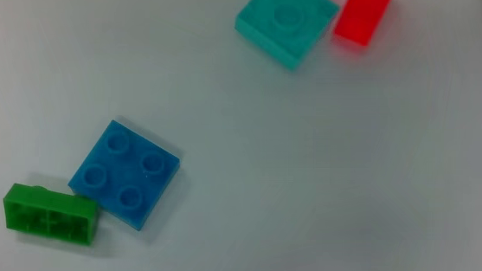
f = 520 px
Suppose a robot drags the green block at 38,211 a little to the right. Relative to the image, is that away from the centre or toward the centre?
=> Toward the centre.
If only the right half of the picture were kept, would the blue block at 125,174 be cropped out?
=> Yes.
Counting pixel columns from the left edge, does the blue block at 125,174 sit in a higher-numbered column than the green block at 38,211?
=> Yes.
